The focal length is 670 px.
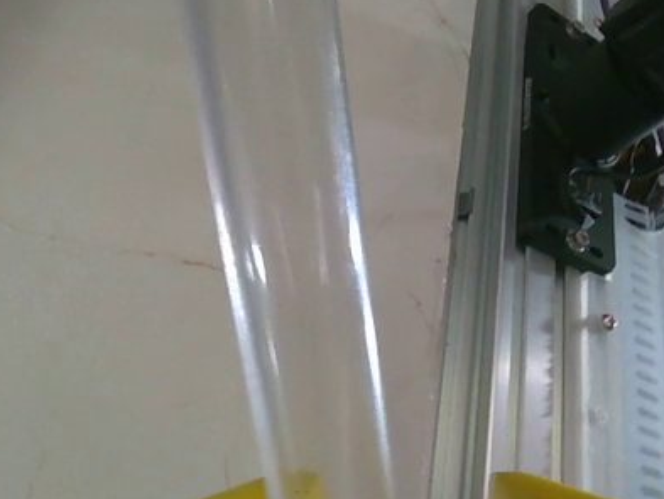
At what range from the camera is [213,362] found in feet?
0.847

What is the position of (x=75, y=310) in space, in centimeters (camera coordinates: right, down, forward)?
(-9.1, 2.2, 24.3)

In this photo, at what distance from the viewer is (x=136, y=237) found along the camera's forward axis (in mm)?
264

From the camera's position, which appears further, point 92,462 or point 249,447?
point 249,447

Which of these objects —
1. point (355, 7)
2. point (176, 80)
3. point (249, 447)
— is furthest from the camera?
point (355, 7)

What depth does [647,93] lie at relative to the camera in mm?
344

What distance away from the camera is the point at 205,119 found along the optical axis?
0.293 meters

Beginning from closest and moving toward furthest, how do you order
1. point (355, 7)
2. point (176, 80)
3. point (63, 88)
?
1. point (63, 88)
2. point (176, 80)
3. point (355, 7)

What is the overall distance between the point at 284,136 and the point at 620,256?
229 millimetres

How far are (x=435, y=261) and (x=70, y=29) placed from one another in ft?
0.633

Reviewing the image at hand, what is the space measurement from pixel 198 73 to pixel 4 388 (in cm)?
15.7

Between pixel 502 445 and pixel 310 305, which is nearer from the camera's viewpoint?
pixel 310 305

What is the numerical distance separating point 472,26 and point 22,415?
13.40 inches

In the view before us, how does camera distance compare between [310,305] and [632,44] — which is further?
[632,44]

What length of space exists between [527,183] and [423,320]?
0.375 feet

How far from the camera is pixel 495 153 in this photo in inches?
15.18

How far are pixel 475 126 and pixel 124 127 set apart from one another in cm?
20.2

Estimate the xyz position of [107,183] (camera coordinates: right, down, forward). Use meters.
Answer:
(-0.087, -0.026, 0.268)

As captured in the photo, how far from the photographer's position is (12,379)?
0.739 feet

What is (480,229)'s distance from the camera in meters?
0.356

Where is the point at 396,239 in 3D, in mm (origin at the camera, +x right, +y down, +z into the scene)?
(32, -5, 324)

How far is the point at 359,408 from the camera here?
0.276 m

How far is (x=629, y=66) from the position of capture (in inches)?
13.39
